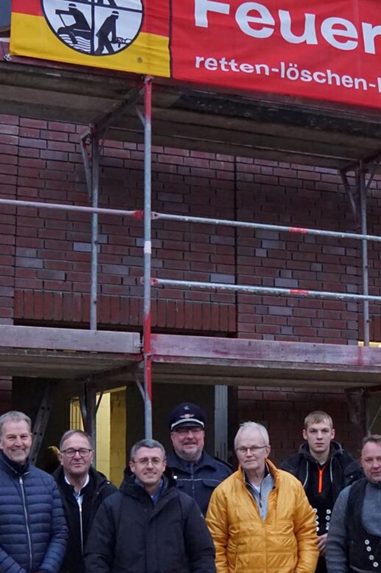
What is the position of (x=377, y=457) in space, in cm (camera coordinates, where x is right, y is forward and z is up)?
(101, 589, -92)

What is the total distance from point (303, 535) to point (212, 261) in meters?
3.48

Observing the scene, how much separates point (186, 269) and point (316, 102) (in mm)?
1721

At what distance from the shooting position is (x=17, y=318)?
8381mm

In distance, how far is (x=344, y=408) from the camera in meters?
9.44

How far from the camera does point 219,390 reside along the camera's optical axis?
944 centimetres

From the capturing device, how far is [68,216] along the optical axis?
8.65m

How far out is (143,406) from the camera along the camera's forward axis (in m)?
9.86

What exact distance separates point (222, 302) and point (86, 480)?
3.40 metres

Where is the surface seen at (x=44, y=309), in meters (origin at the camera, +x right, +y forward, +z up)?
(-1.12, 8.39, -0.18)

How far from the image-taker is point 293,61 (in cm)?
812

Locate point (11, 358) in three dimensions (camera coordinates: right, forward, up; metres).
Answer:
(-1.19, 7.25, -0.47)

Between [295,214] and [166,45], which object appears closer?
[166,45]

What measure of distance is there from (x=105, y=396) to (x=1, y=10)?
450 centimetres

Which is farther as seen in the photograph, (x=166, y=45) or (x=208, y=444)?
(x=208, y=444)

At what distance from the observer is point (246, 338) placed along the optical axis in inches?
356

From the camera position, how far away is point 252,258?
30.3 feet

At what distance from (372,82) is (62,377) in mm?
3256

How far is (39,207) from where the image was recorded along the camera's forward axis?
760 cm

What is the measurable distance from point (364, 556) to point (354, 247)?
420 cm
